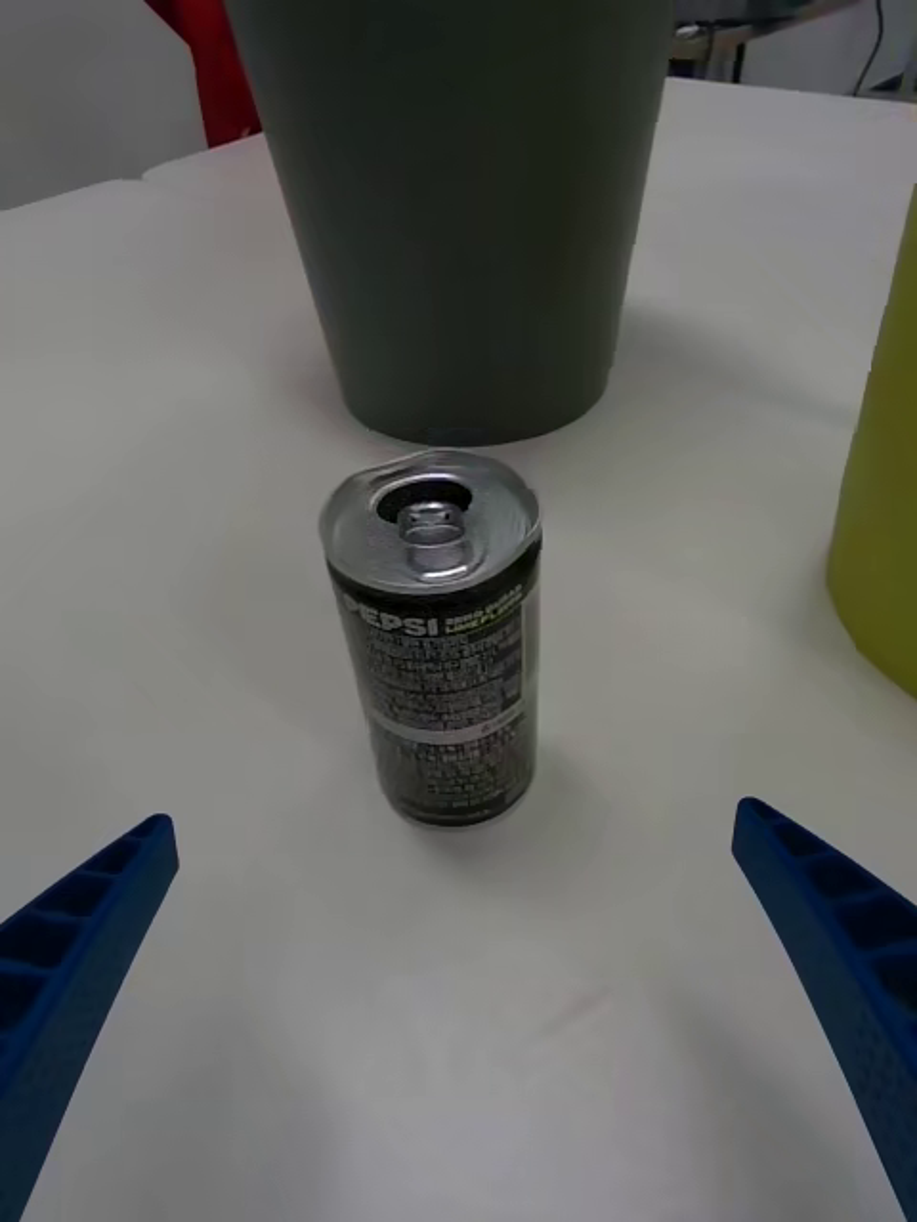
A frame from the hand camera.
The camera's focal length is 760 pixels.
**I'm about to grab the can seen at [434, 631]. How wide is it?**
4.7 centimeters.

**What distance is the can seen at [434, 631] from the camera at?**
16.5 centimeters.

